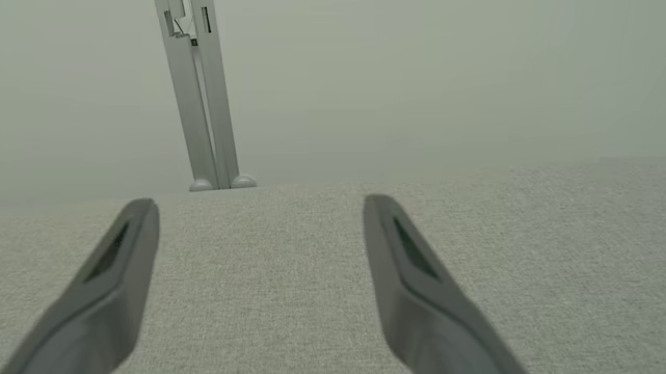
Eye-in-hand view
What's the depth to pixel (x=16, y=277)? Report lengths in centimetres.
around 36.1 centimeters
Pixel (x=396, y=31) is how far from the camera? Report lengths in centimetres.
around 70.2 centimeters
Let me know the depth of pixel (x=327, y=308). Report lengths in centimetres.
around 32.4 centimeters
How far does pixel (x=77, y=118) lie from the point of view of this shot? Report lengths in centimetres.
around 73.1 centimeters
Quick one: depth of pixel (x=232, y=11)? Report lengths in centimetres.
around 67.7 centimeters
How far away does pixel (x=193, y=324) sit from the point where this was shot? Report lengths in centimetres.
around 31.1 centimeters
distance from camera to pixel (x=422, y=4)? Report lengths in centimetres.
around 68.8 centimeters
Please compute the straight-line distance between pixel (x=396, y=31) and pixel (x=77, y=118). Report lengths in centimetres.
around 48.3 centimeters
